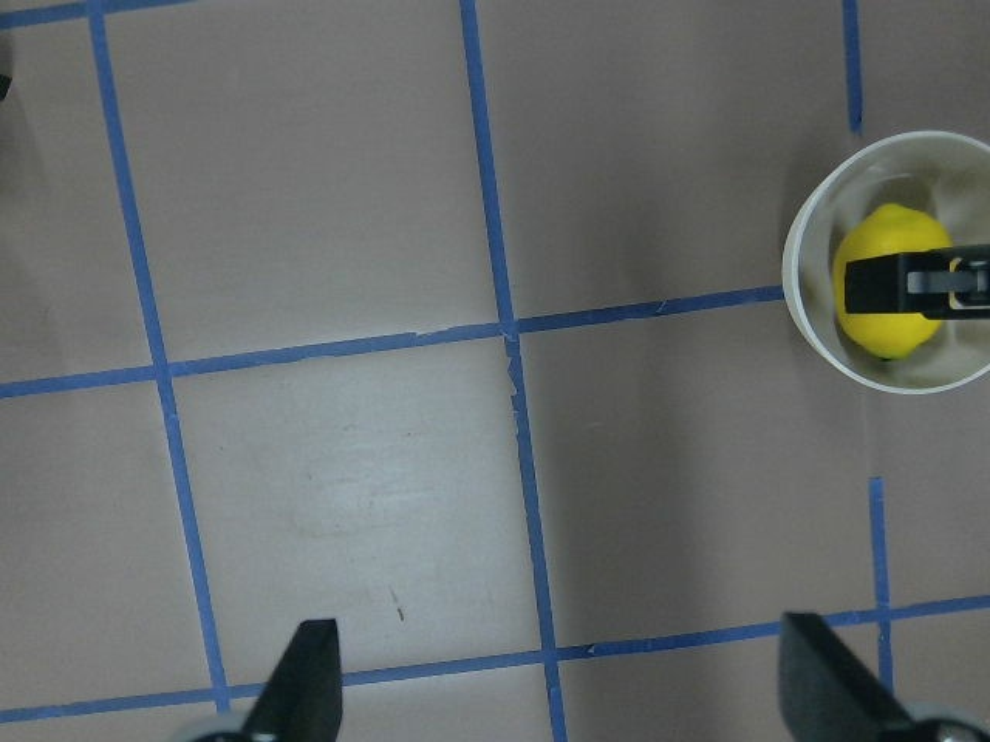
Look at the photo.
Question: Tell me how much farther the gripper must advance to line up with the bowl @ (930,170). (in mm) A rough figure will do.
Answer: 306 millimeters.

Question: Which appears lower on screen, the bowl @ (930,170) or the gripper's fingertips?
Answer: The gripper's fingertips.

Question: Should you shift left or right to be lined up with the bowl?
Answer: Right.

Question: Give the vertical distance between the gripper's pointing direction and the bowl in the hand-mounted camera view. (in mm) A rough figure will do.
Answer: 151 millimeters up.

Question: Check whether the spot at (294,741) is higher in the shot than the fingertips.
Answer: No.

